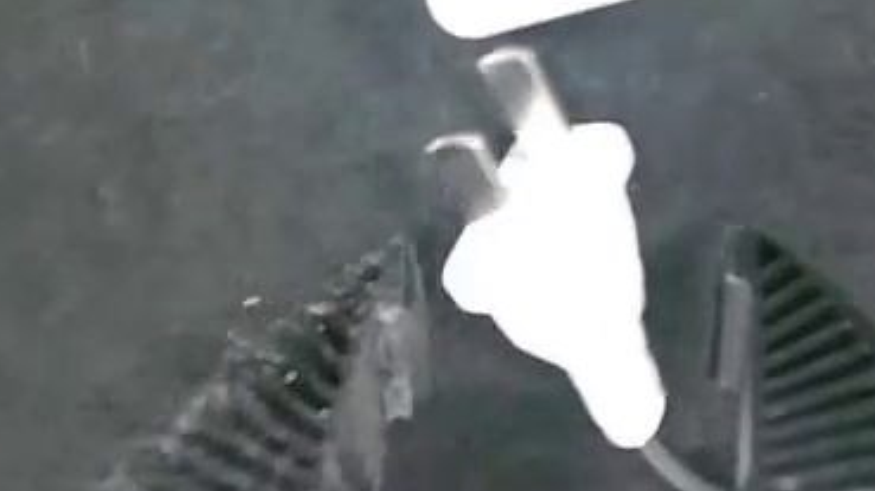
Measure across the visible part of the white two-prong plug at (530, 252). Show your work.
Physical span ~ 2.3 cm
Edge pixels: (446, 264), (637, 239)
Span in the image = sqrt((637 - 446)**2 + (264 - 239)**2) = 193 px
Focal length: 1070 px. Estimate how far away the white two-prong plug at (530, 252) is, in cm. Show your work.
Distance from the camera = focal length * physical span / span in the image = 1070 * 2.3 / 193 = 12.8 cm
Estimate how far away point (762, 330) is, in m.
0.108
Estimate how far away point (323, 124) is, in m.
0.115
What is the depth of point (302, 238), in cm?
12.1
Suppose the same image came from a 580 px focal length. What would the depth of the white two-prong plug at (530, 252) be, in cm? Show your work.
Distance from the camera = focal length * physical span / span in the image = 580 * 2.3 / 193 = 6.9 cm
